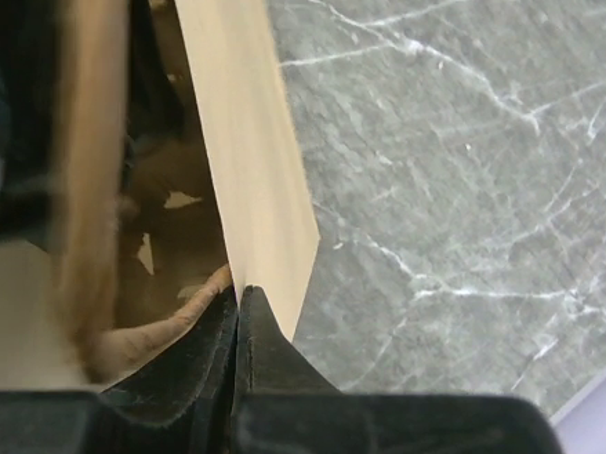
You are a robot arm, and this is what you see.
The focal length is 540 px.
Q: Please tell me the depth of pixel (456, 69) as seen from the camera. I need it in millimetres. Return JSON.
A: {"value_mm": 498}
Q: Give me the depth of pixel (177, 359). I need it in millimetres. Return JSON.
A: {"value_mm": 92}
Q: please estimate depth for pixel (572, 264)
I need it in millimetres. Return JSON.
A: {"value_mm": 543}
Q: From where this photo was taken, how far away is pixel (453, 340) in millimetres? Return JSON.
A: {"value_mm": 499}
